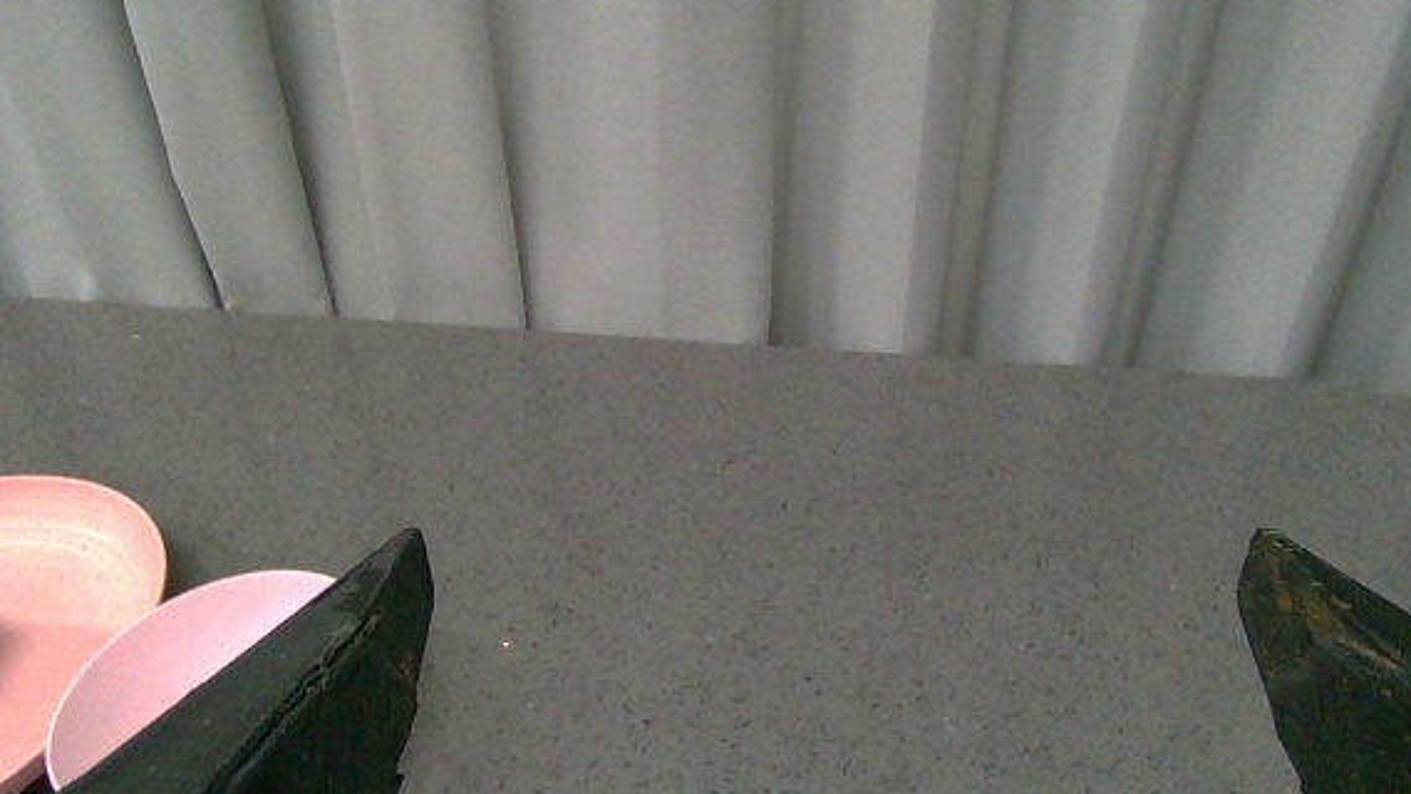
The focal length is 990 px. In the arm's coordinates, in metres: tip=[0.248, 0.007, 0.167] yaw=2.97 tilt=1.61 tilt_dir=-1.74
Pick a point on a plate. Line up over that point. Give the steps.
Plate: pixel (179, 643)
Where the gripper would land: below the image
Offset right in the image ≈ -0.247 m
Offset up in the image ≈ 0.225 m
Image right, in the arm's axes = (cos(yaw), sin(yaw)) = (cos(2.97), sin(2.97)) = (-0.985, 0.171)
Image up, in the arm's axes = (-sin(yaw), cos(yaw)) = (-0.171, -0.985)
Move = offset right · image right + offset up · image up = -0.247 · (-0.985, 0.171) + 0.225 · (-0.171, -0.985) = (0.205, -0.264) m
Target = tip + move = (0.248, 0.007) + (0.205, -0.264) = (0.453, -0.257) m
Length of the move = √(0.205² + (-0.264)²) = 0.334 m
Lined up to begin with (within 0.02 m)? 0.334 ≥ 0.02, so no
